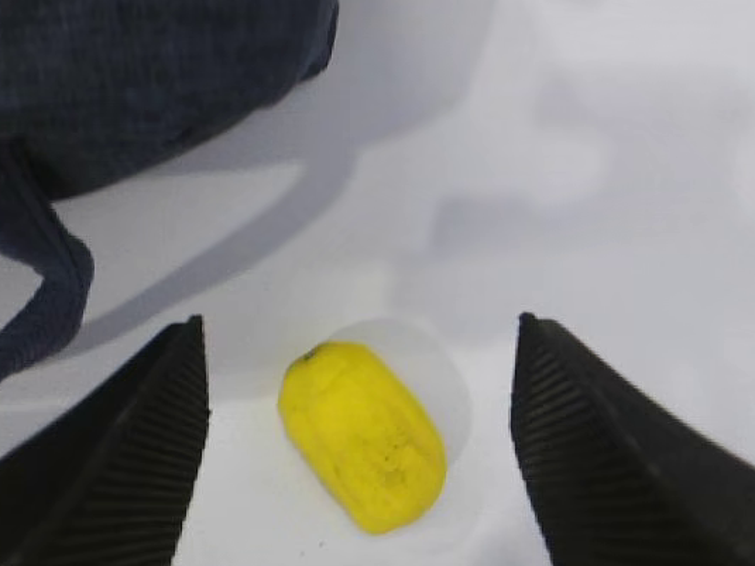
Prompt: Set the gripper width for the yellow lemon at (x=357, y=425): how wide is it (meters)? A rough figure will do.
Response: around 0.04 meters

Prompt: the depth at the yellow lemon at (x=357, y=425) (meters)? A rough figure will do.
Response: around 0.22 meters

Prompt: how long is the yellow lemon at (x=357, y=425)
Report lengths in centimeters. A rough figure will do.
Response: around 6 centimeters

